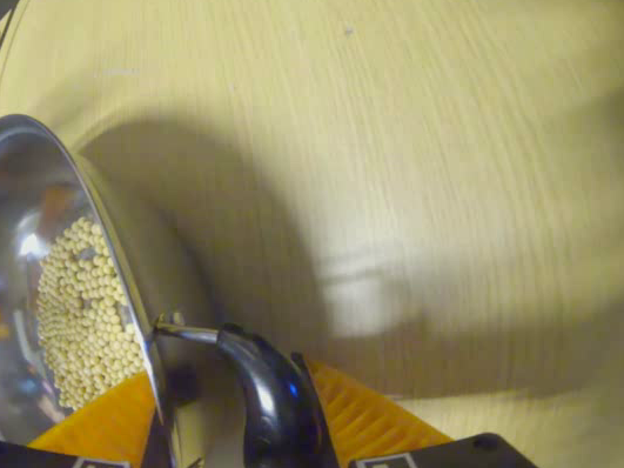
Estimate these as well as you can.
**Question:** How much distance lies between the spot at pixel (528, 211) and the spot at pixel (264, 302), point to point in m? Just the number.
**Answer:** 0.121

**Question:** From the camera, how far is the spot at pixel (548, 144) in m? Just the number.
**Answer:** 0.123

**Question:** From the camera, how far is the spot at pixel (264, 302) in m? Just the number.
**Answer:** 0.169

**Question:** Work out whether the spot at pixel (462, 212) or the spot at pixel (72, 380) is the more distant one.
**Answer:** spot at pixel (72, 380)

**Question:** What's the straight distance from the spot at pixel (548, 144) over to the spot at pixel (72, 380) in m? Just the number.
**Answer:** 0.318

**Question:** Pick the farther one: the spot at pixel (501, 68) or the spot at pixel (105, 430).
**Answer:** spot at pixel (501, 68)

**Question:** Find the depth of the spot at pixel (528, 211). Report lengths in m. Just the number.
**Answer:** 0.127

**Question:** Judging from the image, how far is the spot at pixel (462, 212) from the spot at pixel (105, 430) in m? Just the number.
**Answer:** 0.145

